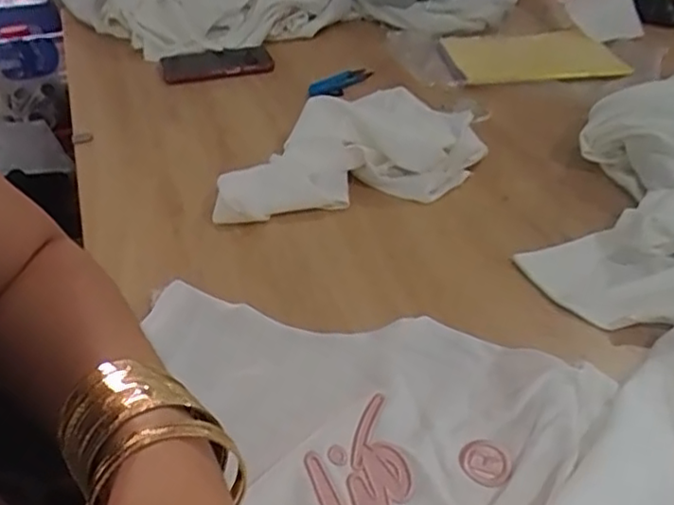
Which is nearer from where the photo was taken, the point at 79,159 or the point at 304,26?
the point at 79,159

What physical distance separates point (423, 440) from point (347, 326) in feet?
0.41

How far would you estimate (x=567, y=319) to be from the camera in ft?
1.80

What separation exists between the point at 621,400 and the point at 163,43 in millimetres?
853

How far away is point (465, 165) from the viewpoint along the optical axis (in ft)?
2.40

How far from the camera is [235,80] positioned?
98.6 centimetres

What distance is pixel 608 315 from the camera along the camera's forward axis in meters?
0.54

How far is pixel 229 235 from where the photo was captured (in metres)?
0.66

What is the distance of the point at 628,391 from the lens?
480 mm

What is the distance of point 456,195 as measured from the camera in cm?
72.9

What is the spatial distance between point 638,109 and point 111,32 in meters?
0.82

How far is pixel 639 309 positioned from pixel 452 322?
0.512 ft

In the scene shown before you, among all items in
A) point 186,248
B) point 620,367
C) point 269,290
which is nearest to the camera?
point 620,367

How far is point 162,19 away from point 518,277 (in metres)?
0.73

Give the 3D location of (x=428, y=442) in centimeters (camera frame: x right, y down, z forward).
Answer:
(6.5, 13.6, 45.5)

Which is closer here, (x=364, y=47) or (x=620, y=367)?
(x=620, y=367)

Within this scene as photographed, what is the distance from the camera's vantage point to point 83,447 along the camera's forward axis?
234 millimetres

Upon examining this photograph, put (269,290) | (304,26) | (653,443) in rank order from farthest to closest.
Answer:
(304,26), (269,290), (653,443)

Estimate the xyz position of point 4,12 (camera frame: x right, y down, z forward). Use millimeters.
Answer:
(-1300, -937, 2485)

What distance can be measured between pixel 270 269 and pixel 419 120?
0.28m

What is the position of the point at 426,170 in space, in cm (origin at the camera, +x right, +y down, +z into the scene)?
(9.7, -8.9, 69.3)

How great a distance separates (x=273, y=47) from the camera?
1.03m

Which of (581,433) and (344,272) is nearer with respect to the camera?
(581,433)
